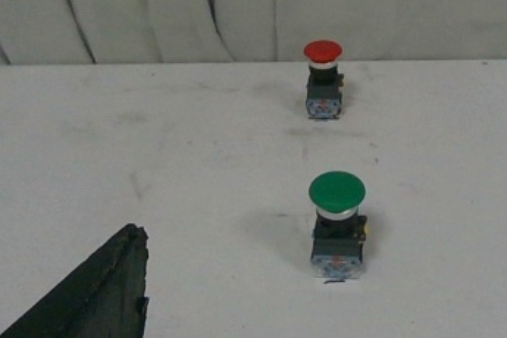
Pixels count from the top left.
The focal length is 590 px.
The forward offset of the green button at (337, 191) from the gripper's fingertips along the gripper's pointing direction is 23cm.
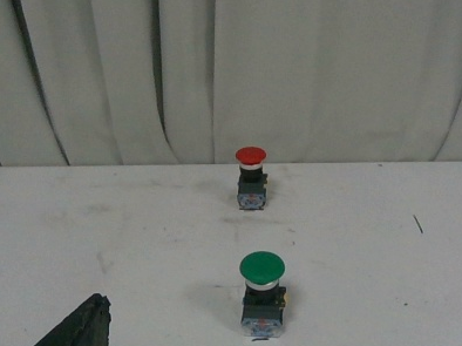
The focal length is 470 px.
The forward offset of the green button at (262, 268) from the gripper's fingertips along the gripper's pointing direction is 23cm.
